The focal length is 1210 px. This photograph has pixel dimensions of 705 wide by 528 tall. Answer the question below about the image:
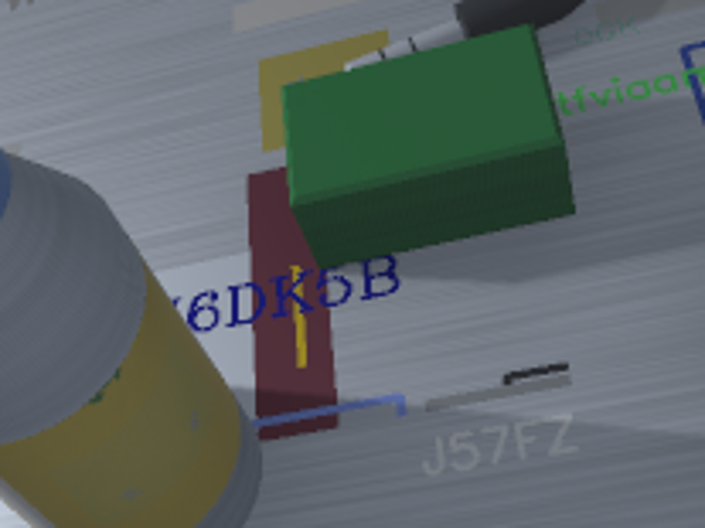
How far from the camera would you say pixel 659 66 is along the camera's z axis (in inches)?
11.11

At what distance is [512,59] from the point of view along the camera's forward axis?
0.258 meters

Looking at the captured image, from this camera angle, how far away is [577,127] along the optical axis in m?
0.278

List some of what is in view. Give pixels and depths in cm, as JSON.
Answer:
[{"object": "block", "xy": [427, 148], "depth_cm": 25.0}, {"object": "bottle", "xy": [22, 332], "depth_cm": 17.4}]

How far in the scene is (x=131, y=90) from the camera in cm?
32.0
